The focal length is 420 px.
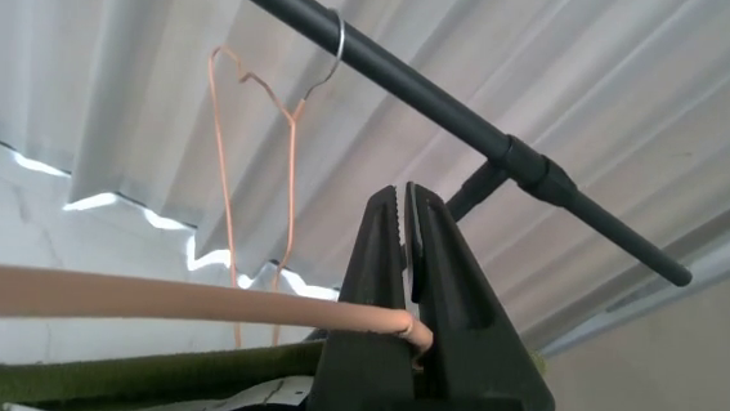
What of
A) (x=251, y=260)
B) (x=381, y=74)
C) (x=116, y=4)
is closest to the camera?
(x=381, y=74)

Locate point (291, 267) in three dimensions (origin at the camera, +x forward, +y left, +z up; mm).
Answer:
(1535, 269, -228)

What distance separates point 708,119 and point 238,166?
1.235 m

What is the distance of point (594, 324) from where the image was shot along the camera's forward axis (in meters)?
1.348

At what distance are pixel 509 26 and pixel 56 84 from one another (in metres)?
1.156

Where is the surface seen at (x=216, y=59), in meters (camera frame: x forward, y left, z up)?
(1.029, 0.364, 0.357)

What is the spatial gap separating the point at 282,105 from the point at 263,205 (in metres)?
0.353

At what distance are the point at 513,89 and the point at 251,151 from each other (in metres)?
0.708

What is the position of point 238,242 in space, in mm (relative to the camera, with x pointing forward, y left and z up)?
(1408, 425, -127)

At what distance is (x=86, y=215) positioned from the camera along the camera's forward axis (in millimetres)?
1272

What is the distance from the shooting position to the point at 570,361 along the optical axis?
1.260 metres

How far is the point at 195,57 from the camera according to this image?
1034mm

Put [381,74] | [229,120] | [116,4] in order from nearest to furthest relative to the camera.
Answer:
[381,74], [116,4], [229,120]

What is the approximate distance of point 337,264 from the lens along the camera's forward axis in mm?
1495

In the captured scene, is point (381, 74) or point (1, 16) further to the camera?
point (1, 16)

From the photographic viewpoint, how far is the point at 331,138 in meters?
1.119

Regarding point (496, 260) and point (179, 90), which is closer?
point (179, 90)

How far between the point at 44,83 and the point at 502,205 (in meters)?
1.316

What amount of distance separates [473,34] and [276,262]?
994 mm

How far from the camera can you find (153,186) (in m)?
1.326

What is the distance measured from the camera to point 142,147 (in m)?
1.235

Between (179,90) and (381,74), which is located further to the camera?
(179,90)

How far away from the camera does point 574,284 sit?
145.2 cm
